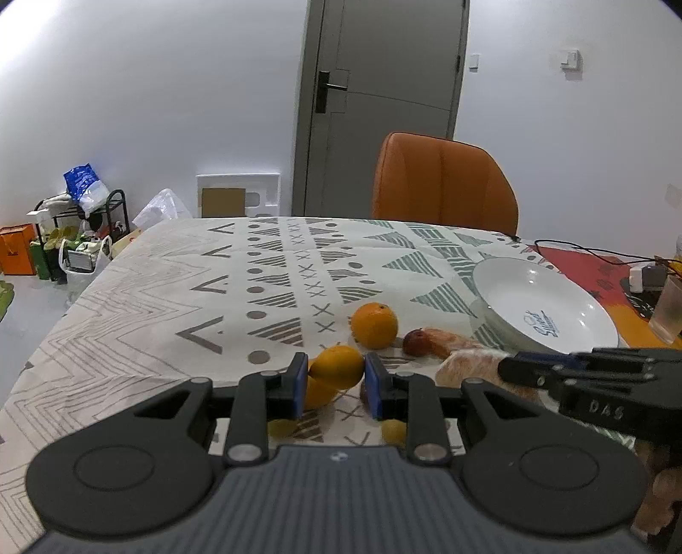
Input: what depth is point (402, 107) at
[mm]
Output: Approx. 1512 millimetres
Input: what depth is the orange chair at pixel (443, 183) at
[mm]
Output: Approx. 828 millimetres
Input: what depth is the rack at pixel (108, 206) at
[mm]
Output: Approx. 1306 millimetres
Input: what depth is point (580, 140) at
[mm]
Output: Approx. 779 millimetres
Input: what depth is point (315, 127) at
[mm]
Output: Approx. 1515 millimetres
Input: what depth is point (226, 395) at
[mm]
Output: Approx. 92 millimetres
